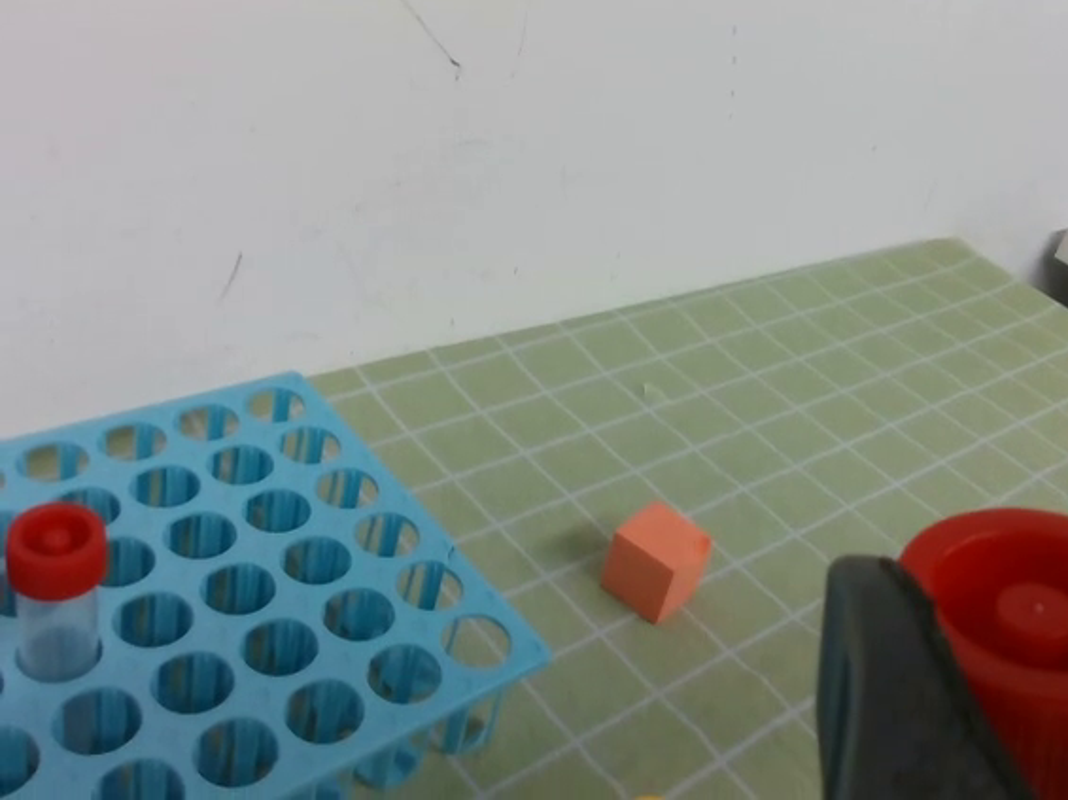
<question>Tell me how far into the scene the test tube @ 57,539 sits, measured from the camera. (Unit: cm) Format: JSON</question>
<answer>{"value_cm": 38.9}</answer>
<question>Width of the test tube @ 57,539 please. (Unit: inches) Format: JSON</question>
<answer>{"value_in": 1.0}</answer>
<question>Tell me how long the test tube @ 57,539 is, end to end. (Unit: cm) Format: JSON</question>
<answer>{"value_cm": 5.9}</answer>
